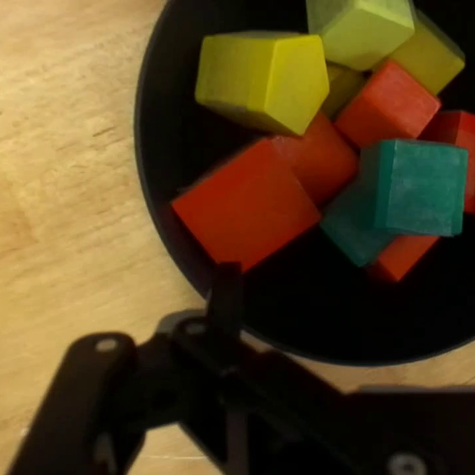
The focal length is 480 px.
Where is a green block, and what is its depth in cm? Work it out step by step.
Location: (423, 188)
Opposite edges: (408, 233), (416, 141)
Size in the image = √((416 − 408)² + (233 − 141)²) = 92 px
Physical size ≈ 3.3 cm
Depth = focal length × physical size ÷ size in the image = 480 × 3.3 ÷ 92 = 17.2 cm
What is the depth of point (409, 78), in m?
0.193
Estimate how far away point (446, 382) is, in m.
0.256
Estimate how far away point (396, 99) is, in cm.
19.3
